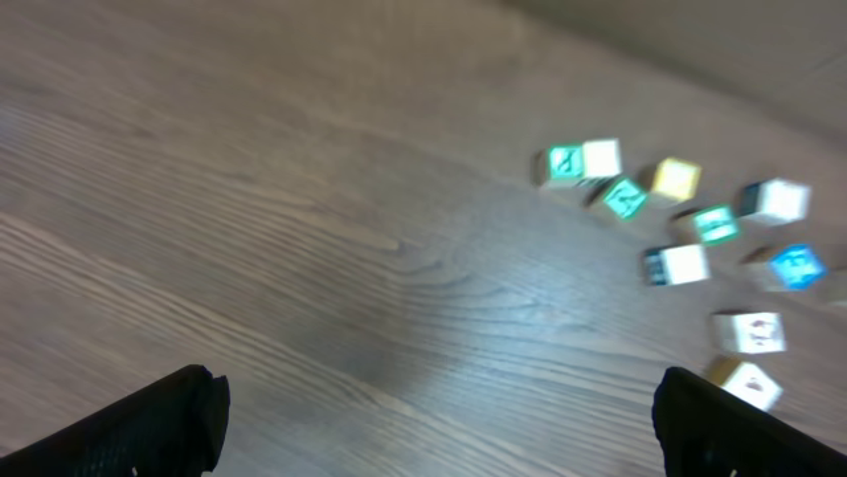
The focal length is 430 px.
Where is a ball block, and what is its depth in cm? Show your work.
Location: (751, 335)
Endpoints: (749, 313), (749, 353)
Apparent size = 353 − 313 = 40 px
Real size ≈ 3.2 cm
Distance = focal length × real size / apparent size = 430 × 3.2 / 40 = 34.4 cm
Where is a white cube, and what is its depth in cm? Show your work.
Location: (678, 264)
Endpoints: (674, 246), (679, 283)
Apparent size = √((679 − 674)² + (283 − 246)²) = 37 px
Real size ≈ 3.0 cm
Distance = focal length × real size / apparent size = 430 × 3.0 / 37 = 34.9 cm
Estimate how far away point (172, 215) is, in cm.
38.6
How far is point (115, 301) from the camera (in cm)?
37.5
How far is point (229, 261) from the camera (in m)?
0.380
